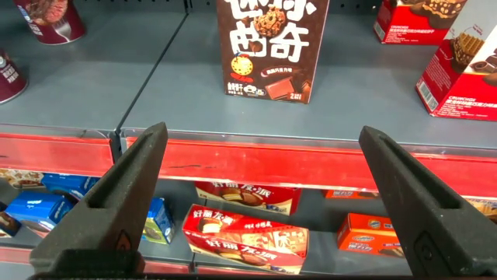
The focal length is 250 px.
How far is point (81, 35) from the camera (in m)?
0.387
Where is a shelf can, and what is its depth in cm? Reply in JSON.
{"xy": [50, 15], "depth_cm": 34.1}
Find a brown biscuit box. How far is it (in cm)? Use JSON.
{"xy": [269, 28], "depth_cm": 22.1}
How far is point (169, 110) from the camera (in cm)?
26.5
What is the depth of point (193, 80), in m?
0.300
